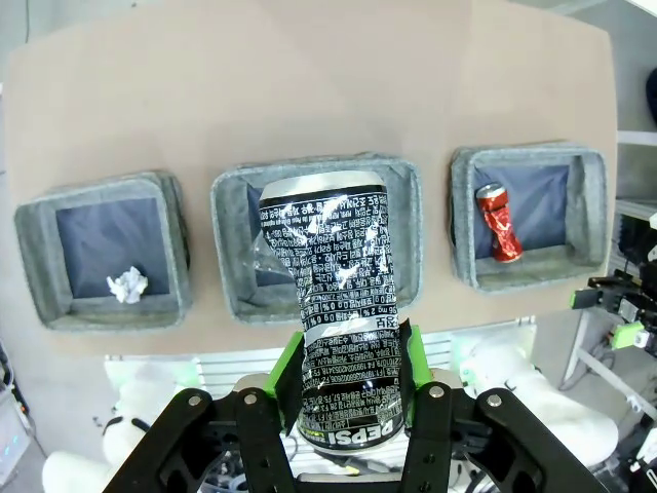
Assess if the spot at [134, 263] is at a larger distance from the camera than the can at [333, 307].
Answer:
Yes.
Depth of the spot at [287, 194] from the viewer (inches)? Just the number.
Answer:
5.2
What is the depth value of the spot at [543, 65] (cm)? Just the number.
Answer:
53.7
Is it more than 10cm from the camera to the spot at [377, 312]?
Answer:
Yes.
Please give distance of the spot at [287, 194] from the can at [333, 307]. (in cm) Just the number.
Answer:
4.5
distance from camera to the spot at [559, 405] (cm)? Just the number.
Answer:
57.1
